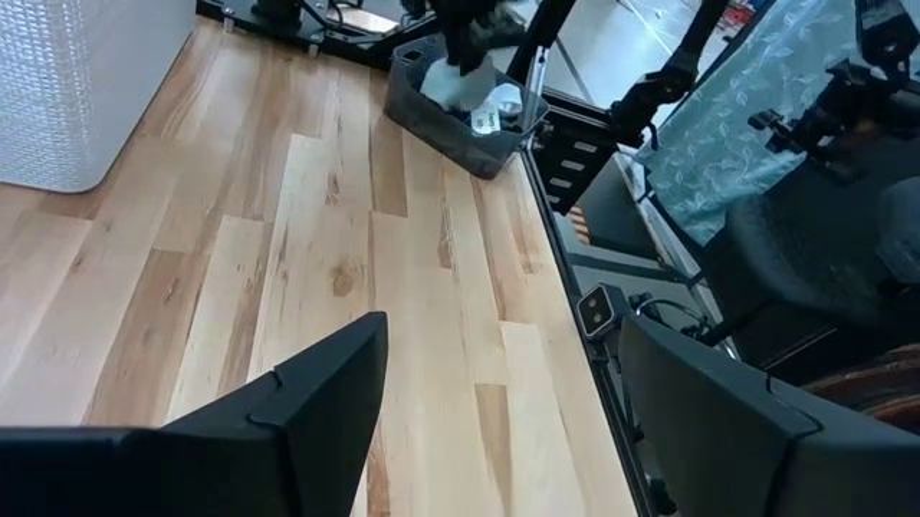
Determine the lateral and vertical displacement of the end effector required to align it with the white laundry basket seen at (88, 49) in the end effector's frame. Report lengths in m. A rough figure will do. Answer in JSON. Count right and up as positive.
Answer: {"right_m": -0.26, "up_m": 0.08}
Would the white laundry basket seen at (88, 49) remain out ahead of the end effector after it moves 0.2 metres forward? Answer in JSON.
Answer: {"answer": true}
